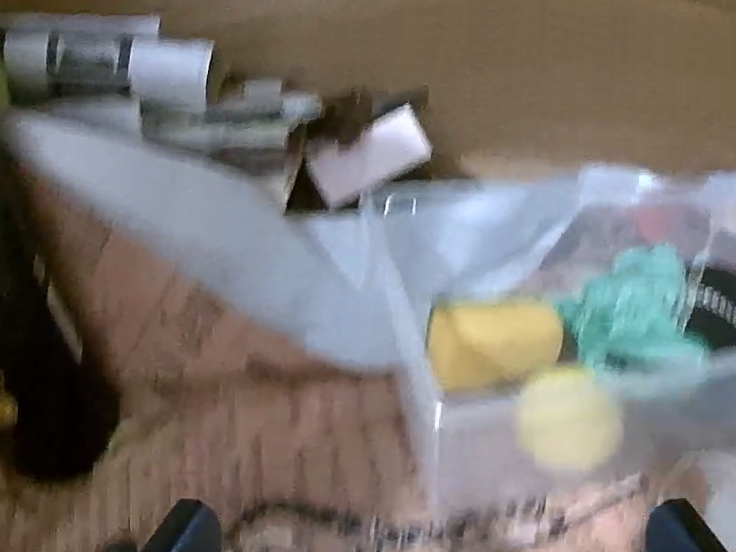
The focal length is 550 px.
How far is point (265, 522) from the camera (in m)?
0.212
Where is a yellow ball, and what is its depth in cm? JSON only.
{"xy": [567, 418], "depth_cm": 18.7}
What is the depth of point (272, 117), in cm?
25.9
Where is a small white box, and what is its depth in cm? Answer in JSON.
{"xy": [366, 163], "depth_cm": 31.5}
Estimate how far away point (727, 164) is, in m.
0.434
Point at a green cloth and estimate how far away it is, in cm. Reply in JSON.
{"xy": [635, 311], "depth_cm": 25.1}
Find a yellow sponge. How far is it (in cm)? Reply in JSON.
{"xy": [491, 340], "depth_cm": 25.5}
